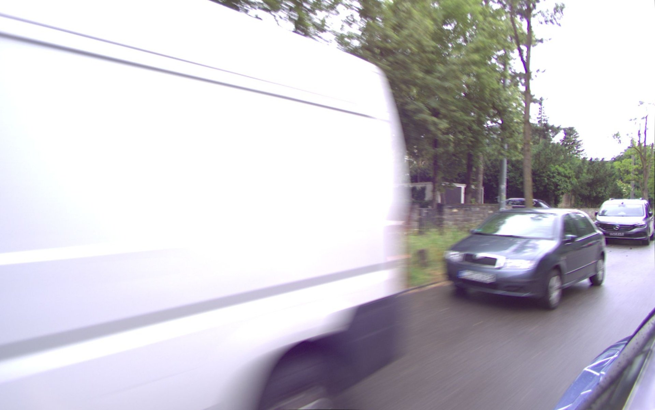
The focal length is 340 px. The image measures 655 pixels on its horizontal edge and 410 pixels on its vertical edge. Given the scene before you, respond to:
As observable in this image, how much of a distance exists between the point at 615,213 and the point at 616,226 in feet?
3.01

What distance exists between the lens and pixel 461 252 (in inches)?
225

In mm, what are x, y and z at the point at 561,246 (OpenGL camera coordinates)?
(3661, -669, -5195)

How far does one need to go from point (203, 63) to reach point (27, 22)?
560mm

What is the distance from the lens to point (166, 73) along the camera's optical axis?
134 centimetres

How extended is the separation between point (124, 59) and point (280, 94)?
629 mm

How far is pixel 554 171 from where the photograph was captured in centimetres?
2439

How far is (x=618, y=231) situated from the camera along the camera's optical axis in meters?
13.5

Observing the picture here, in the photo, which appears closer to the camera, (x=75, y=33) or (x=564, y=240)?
(x=75, y=33)

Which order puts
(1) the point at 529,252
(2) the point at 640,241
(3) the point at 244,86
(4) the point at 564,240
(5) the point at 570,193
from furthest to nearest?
(5) the point at 570,193
(2) the point at 640,241
(4) the point at 564,240
(1) the point at 529,252
(3) the point at 244,86

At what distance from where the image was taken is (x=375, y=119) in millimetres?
2145

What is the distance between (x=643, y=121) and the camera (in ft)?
122

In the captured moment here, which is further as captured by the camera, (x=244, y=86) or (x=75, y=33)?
(x=244, y=86)

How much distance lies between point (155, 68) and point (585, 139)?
86.8 meters

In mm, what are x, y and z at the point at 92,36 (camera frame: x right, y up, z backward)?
(-849, 585, -1249)

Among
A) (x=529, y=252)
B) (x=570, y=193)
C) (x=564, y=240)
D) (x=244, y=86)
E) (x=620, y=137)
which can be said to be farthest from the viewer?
(x=620, y=137)

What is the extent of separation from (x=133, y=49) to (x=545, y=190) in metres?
30.2

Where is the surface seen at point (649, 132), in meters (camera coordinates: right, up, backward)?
(34.10, 6.86, -35.41)

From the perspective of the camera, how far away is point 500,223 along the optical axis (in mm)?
7085

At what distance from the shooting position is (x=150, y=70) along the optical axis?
1.31 m

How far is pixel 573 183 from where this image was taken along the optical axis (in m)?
28.2

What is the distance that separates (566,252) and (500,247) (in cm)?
111

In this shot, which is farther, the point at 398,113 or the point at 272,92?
the point at 398,113
